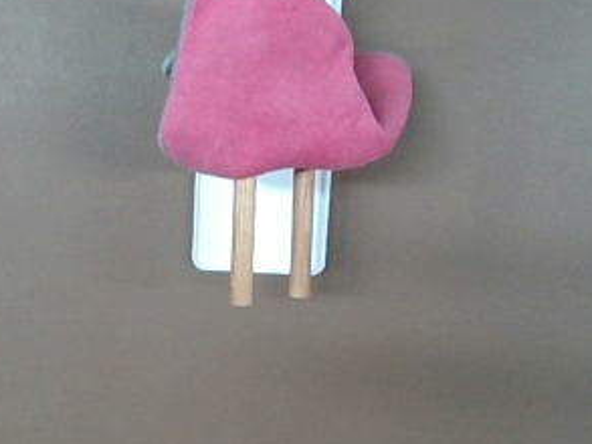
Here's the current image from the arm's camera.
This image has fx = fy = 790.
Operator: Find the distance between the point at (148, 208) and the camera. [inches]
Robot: 24.4in
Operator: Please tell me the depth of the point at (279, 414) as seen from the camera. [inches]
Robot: 25.4in
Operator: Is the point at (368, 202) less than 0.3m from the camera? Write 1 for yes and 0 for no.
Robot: 0
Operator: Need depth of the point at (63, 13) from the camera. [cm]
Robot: 60.1cm
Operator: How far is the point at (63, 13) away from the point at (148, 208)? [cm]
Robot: 16.4cm
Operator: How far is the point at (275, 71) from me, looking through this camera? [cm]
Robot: 48.2cm
